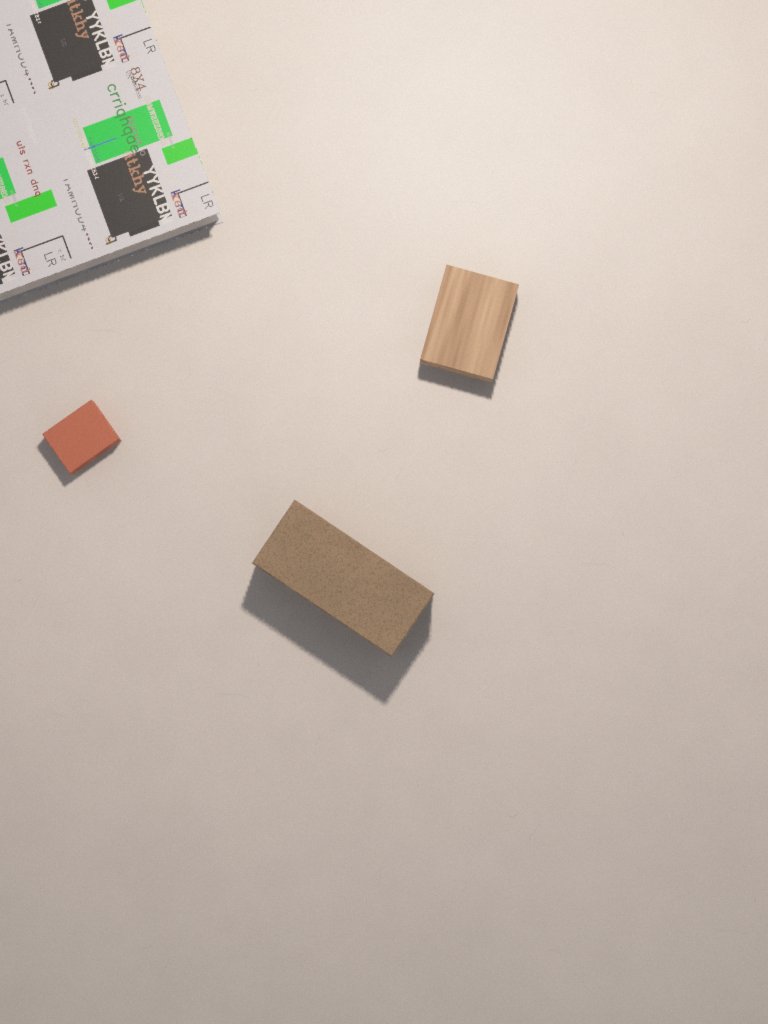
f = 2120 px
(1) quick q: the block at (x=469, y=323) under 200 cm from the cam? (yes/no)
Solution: yes
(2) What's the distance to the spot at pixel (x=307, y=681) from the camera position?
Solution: 107.1 cm
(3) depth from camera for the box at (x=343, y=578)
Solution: 103.6 cm
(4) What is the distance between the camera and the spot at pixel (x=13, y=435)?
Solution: 107.5 cm
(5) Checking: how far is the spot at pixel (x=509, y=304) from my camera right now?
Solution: 105.8 cm
